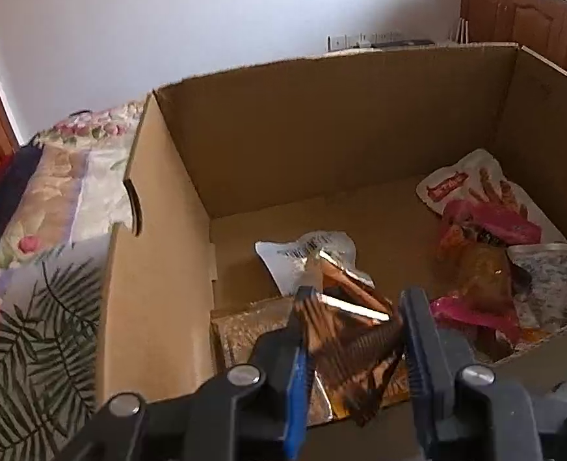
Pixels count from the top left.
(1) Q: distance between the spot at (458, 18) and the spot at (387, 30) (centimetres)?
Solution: 44.5cm.
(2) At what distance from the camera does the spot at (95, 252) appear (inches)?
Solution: 13.0in.
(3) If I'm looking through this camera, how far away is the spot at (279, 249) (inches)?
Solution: 11.4in.
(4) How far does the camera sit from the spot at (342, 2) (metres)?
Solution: 1.728m.
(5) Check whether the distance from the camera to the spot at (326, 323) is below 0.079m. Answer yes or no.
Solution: No.
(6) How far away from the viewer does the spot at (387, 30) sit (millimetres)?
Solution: 1864mm.
